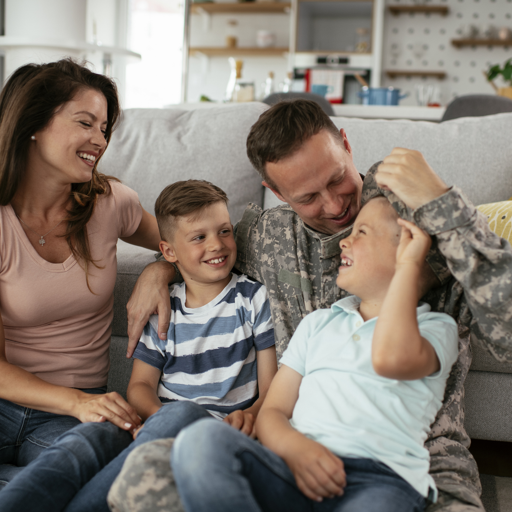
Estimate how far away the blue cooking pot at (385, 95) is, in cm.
436.7
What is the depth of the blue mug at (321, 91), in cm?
444.1
